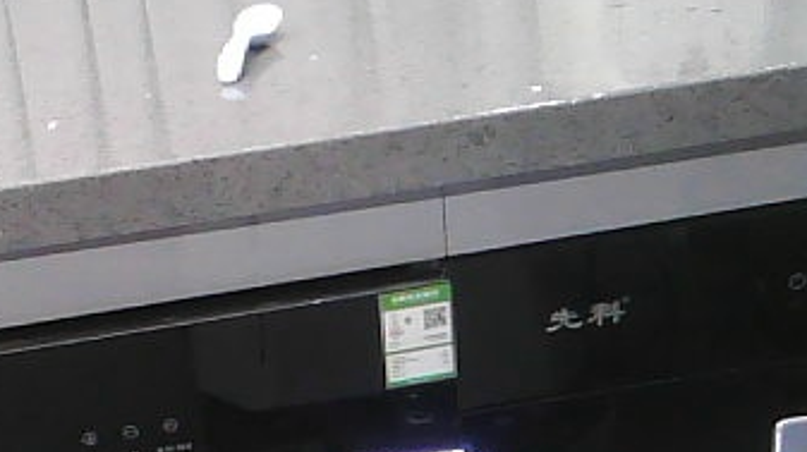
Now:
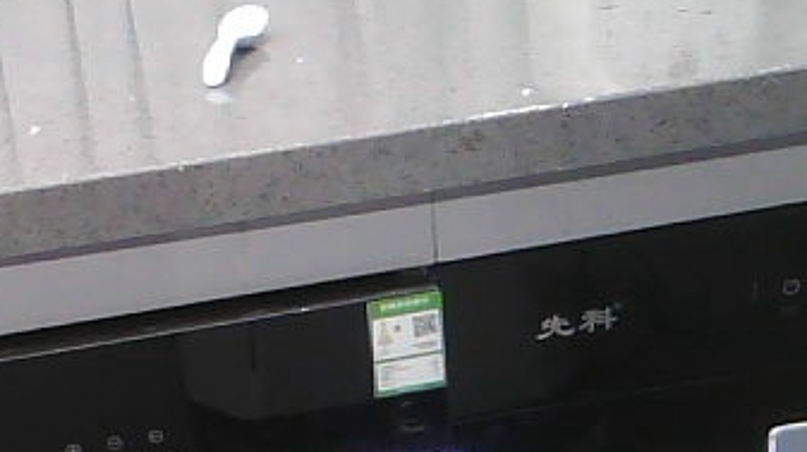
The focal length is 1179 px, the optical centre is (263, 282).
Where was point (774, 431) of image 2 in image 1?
[781, 424]
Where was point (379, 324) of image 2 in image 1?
[390, 316]
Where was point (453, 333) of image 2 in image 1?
[463, 326]
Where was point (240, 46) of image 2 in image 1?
[254, 44]
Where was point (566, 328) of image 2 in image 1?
[575, 321]
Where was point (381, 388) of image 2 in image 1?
[392, 379]
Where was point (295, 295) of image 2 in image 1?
[307, 287]
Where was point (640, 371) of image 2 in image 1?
[647, 364]
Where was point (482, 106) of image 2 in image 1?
[492, 102]
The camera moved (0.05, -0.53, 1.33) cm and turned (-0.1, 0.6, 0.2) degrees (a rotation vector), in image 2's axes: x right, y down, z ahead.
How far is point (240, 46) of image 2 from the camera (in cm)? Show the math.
Same point in image 1: (254, 44)
Lens distortion: small
Without the rotation = (254, 44) rotated by (0.1, -0.6, -0.2) degrees = (241, 42)
Disparity in y = 42 - 46 = -4 px, too small to triangulate
Estimated depth: about 87.7 cm
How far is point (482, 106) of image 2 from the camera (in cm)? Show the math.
Same point in image 1: (492, 102)
Lens distortion: small
Without the rotation = (492, 102) rotated by (0.1, -0.6, -0.2) degrees = (479, 99)
Disparity in y = 99 - 106 = -7 px, too small to triangulate
Estimated depth: about 67.7 cm
